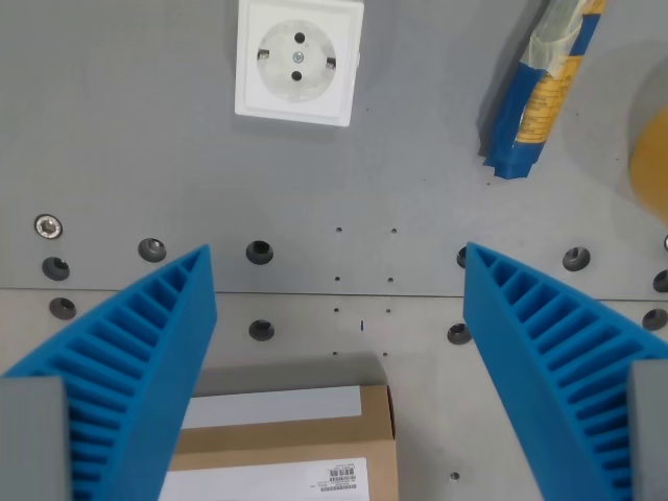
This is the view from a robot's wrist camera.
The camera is 37.8 cm above the table.
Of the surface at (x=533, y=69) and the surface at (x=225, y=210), the surface at (x=225, y=210) is lower.
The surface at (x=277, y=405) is 2.1 cm above the table.
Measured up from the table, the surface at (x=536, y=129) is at 3.3 cm.
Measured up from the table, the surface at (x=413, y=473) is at 0.0 cm.
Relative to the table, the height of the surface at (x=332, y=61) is 4.5 cm.
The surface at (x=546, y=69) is 3.6 cm above the table.
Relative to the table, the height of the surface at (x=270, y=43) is 3.2 cm.
